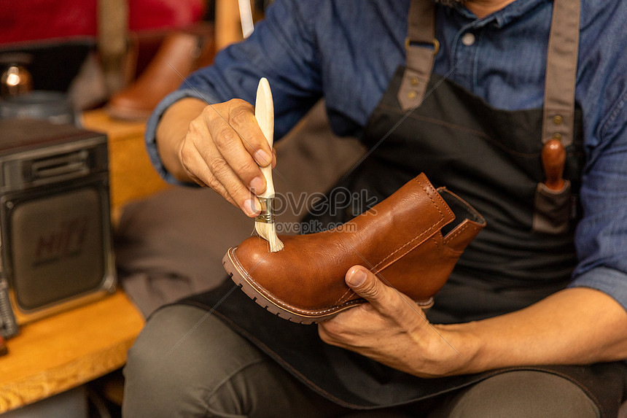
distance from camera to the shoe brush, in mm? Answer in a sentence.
I'd estimate 931 millimetres.
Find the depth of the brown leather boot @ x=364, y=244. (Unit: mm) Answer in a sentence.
That's 996 millimetres.
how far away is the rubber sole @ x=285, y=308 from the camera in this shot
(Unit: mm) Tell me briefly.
Looks like 960 millimetres.
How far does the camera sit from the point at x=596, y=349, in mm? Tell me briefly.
Close to 1080 millimetres.
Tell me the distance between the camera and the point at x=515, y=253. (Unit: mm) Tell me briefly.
Close to 1200 millimetres.
